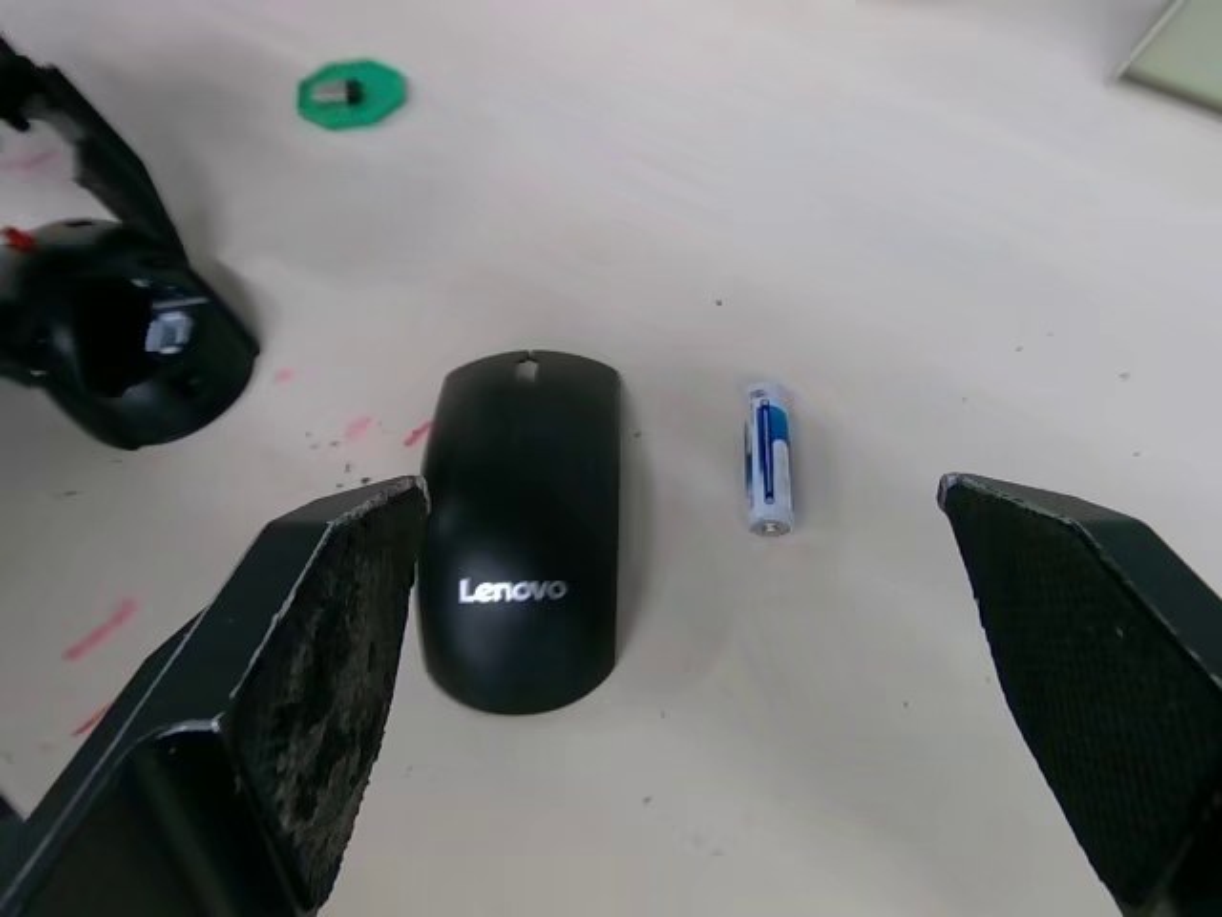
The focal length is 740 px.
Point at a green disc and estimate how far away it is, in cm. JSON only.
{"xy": [375, 86], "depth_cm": 32.2}
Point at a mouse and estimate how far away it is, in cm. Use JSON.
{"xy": [520, 554], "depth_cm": 18.6}
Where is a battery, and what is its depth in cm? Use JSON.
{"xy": [770, 495], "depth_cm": 20.9}
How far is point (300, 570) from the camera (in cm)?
6.6
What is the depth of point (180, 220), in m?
0.29
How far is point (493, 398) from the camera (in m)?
0.22
